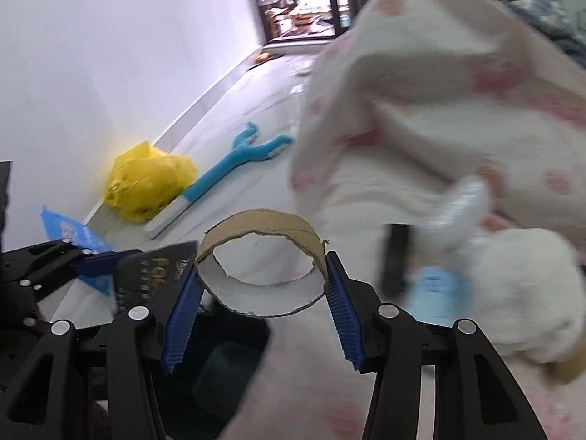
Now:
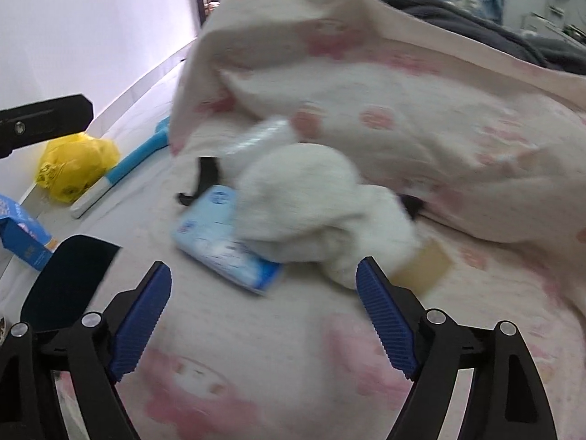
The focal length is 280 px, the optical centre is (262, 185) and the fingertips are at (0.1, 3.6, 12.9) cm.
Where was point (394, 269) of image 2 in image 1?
[572, 344]
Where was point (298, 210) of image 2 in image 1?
[547, 312]
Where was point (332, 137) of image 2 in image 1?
[518, 199]
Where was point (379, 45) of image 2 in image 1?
[534, 85]
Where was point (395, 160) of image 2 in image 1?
[569, 226]
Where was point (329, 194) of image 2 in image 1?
[568, 292]
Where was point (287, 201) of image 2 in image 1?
[538, 303]
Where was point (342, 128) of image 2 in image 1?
[528, 190]
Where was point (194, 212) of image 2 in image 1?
[407, 304]
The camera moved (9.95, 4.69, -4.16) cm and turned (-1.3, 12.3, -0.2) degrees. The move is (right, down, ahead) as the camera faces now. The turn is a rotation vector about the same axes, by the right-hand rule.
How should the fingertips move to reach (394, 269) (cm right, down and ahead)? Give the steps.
In image 1: (572, 344)
Lens distortion: too large to triangulate
Depth ≈ 13.6 cm
Right of the camera ≈ 7.2 cm
Down from the camera ≈ 4.6 cm
Offset = (right, down, depth) − fingertips = (7.2, 4.6, 13.6) − (0.1, 3.6, 12.9) = (7.1, 1.0, 0.7) cm
Is that point where the fingertips would close? no
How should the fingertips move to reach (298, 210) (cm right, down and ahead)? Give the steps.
In image 1: (547, 312)
Lens distortion: too large to triangulate
Depth ≈ 13.8 cm
Right of the camera = (x − centre x) × depth ÷ focal length = (298 − 262) × 13.8 ÷ 280 = 1.8 cm
Down from the camera = (y − centre y) × depth ÷ focal length = (210 − 185) × 13.8 ÷ 280 = 1.2 cm
Offset = (right, down, depth) − fingertips = (1.8, 1.2, 13.8) − (0.1, 3.6, 12.9) = (1.7, -2.4, 0.9) cm
Is that point where the fingertips would close? no
